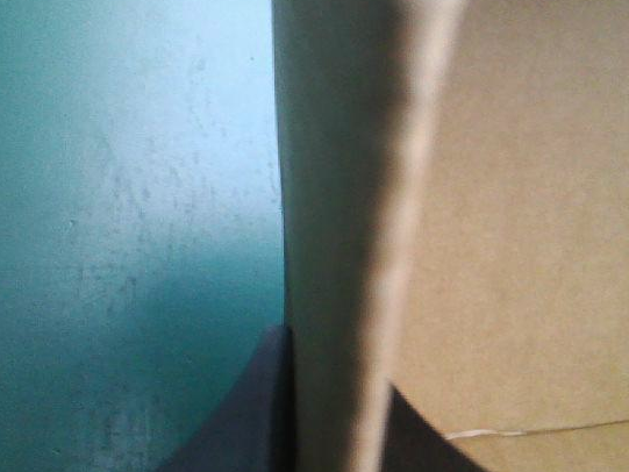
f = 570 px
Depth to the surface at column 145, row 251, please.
About 338 millimeters
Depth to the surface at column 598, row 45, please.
About 177 millimeters
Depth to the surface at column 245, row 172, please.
About 366 millimeters
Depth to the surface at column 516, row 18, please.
About 171 millimeters
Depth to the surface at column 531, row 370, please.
About 203 millimeters
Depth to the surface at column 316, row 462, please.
About 91 millimeters
